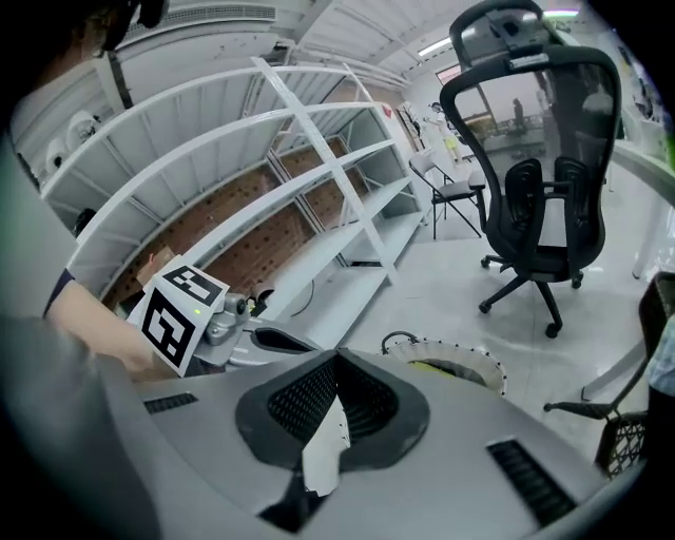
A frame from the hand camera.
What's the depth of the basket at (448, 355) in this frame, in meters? 0.390 m
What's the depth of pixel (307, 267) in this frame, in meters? 0.889 m
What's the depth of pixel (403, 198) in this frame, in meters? 1.704 m
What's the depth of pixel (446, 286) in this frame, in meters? 0.950 m
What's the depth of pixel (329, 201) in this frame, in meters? 1.625 m
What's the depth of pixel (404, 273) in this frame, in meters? 1.292 m
